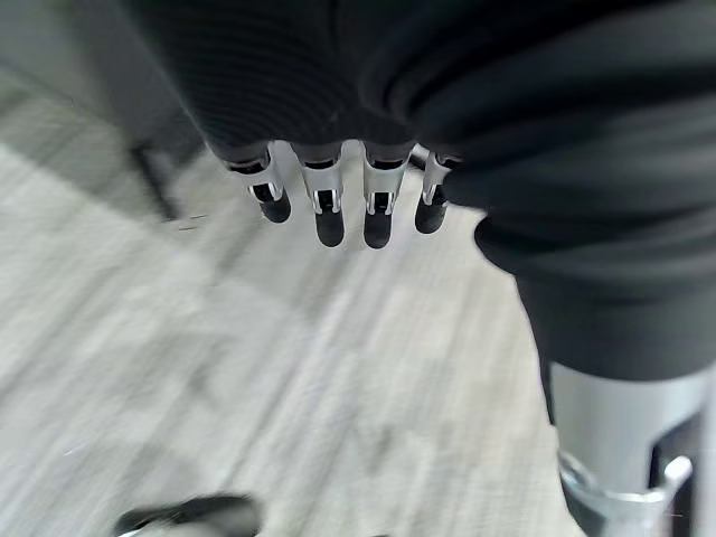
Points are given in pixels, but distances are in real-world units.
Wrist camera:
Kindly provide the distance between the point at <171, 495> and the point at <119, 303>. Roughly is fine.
~28 centimeters
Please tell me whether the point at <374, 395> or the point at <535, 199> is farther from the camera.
the point at <374, 395>
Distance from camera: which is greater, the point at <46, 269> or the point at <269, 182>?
the point at <46, 269>
